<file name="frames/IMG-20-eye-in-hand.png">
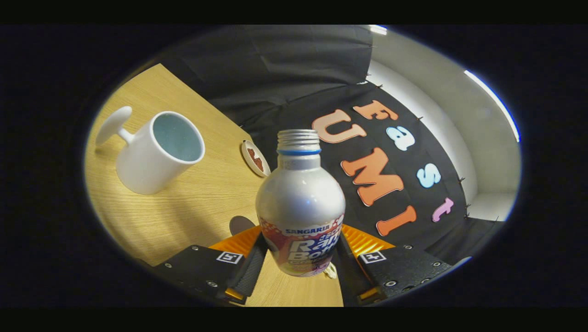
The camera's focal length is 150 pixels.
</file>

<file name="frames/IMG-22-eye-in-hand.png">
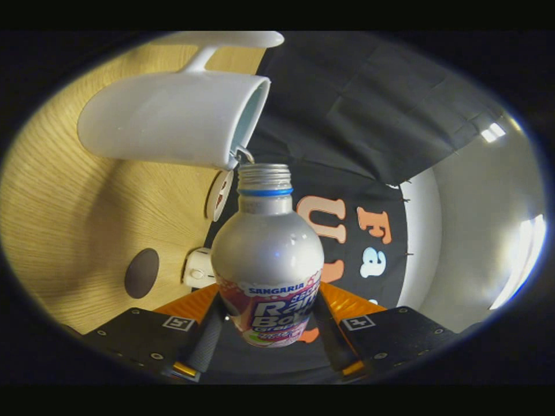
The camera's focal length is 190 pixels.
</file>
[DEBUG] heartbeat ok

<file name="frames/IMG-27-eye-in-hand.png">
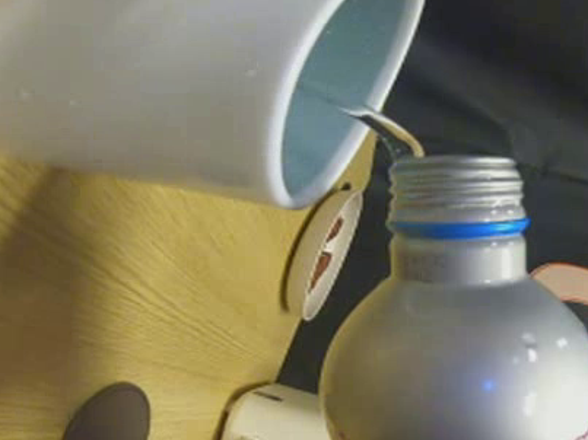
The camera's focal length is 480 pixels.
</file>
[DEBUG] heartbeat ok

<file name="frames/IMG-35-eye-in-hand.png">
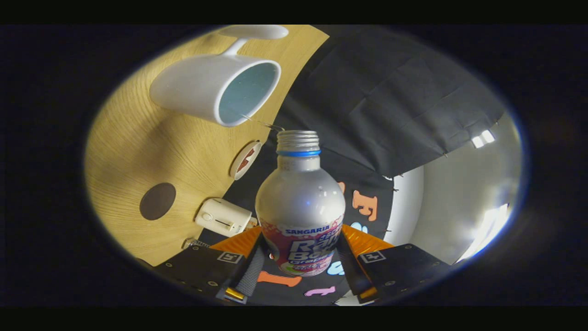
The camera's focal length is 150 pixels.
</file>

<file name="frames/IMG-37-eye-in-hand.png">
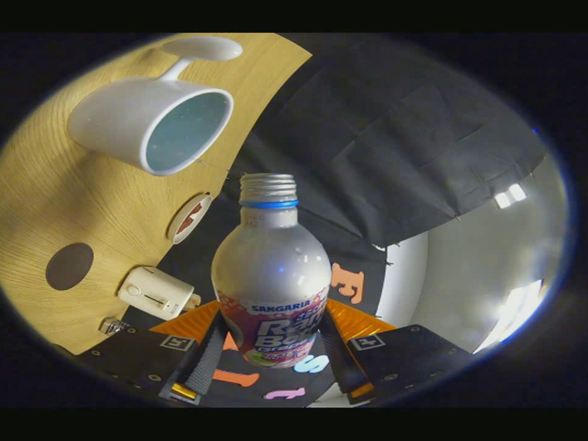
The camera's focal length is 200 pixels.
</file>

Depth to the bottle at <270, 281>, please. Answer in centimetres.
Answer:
8.2 cm
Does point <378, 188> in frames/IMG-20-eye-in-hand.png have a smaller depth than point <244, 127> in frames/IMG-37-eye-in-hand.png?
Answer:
No
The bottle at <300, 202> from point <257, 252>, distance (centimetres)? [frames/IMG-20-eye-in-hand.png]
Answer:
6.0 cm
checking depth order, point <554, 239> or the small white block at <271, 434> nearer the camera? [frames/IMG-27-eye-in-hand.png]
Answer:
The small white block at <271, 434>
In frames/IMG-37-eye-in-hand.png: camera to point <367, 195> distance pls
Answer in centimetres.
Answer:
87.9 cm
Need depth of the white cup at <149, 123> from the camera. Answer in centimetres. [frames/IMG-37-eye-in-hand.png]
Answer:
6.9 cm
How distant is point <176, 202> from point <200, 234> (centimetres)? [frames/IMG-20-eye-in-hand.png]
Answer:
6.8 cm
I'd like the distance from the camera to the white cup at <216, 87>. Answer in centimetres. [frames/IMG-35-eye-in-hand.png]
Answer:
7.2 cm
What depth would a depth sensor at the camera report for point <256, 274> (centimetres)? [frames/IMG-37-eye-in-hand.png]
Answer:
8.3 cm
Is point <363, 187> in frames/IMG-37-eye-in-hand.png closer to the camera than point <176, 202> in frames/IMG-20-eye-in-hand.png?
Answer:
No
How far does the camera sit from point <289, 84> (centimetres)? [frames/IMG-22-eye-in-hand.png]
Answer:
57.0 cm
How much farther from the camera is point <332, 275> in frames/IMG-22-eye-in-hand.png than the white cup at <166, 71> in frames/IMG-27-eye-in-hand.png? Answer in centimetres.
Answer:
69.2 cm
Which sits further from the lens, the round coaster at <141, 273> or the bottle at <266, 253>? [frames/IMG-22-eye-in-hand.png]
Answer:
The round coaster
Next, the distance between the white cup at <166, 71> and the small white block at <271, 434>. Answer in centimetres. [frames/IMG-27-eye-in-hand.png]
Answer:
43.5 cm
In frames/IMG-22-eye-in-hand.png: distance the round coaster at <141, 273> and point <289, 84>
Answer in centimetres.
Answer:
78.0 cm
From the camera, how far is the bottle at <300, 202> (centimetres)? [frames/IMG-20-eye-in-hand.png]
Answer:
8.5 cm
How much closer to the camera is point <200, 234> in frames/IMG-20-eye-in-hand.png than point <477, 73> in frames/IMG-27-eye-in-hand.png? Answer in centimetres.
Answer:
59.1 cm
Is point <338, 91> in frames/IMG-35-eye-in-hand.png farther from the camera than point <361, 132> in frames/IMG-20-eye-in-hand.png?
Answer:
No
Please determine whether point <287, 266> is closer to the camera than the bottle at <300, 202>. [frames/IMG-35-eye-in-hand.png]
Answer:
No
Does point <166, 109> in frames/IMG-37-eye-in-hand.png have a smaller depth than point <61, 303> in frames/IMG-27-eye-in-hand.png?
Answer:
Yes
